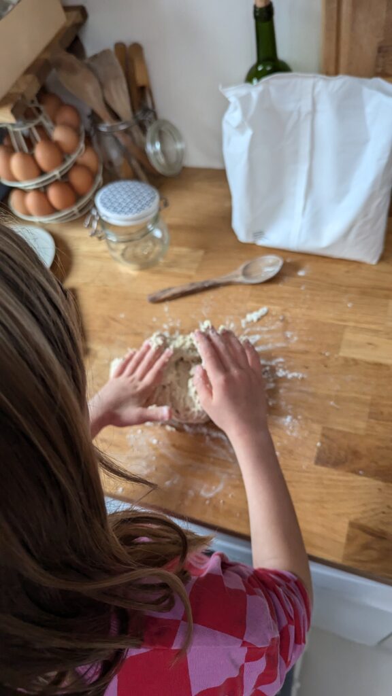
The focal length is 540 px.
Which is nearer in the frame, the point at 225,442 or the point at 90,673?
the point at 90,673

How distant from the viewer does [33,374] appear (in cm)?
32

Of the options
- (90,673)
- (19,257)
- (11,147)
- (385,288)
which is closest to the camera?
(19,257)

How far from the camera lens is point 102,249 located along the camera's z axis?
3.12 ft

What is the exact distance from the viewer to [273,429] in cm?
67

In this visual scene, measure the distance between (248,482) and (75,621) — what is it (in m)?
0.26

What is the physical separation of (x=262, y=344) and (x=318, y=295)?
115mm

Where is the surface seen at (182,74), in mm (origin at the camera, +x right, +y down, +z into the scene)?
(-24, -465, 910)

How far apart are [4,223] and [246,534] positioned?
16.4 inches

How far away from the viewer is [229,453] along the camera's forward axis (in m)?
0.66

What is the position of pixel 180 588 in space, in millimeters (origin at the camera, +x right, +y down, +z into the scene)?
(-12, 188, 417)

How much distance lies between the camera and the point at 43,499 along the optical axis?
34 centimetres

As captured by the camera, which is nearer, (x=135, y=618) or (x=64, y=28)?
(x=135, y=618)

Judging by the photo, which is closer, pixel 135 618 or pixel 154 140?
pixel 135 618

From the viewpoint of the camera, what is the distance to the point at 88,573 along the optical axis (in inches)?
15.4

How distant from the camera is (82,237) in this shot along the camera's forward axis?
3.19 feet

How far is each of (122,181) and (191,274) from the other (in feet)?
0.62

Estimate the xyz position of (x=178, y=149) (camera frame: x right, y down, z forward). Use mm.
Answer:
(-32, -371, 1000)

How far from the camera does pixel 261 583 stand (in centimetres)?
51

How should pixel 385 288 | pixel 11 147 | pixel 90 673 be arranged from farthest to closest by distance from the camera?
pixel 11 147 → pixel 385 288 → pixel 90 673

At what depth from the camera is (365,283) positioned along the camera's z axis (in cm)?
77

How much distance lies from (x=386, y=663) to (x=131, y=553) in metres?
0.54

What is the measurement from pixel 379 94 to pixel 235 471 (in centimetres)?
49
